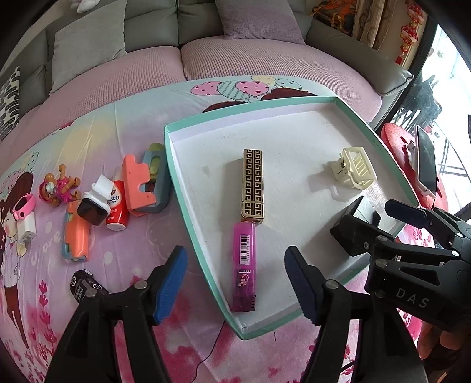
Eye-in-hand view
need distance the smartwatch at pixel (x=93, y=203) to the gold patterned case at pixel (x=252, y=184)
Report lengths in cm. I'd say 15.5 centimeters.
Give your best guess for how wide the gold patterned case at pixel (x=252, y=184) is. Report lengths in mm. Maybe 20 millimeters.
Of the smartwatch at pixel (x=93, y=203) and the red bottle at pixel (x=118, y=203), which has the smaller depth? The closer one is the smartwatch.
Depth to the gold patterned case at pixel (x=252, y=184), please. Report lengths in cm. Maybe 17.2 centimeters.
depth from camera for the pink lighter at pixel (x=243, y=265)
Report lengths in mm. 146 millimeters from the camera.
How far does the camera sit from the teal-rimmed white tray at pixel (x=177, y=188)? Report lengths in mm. About 155 millimeters from the camera.
